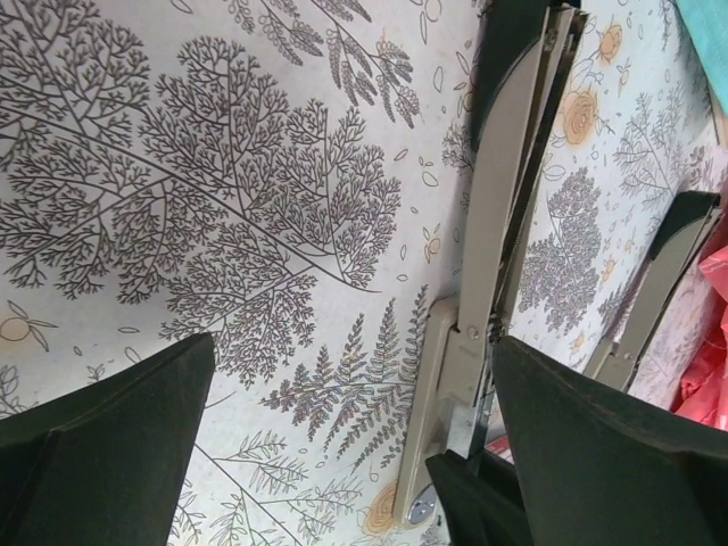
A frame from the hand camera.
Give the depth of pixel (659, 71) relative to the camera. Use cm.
29.5cm
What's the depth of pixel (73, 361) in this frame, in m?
0.136m
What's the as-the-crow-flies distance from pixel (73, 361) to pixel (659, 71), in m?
0.339m
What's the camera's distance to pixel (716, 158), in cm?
41.8cm
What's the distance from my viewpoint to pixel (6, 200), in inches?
4.5in
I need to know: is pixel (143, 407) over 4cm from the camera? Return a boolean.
true
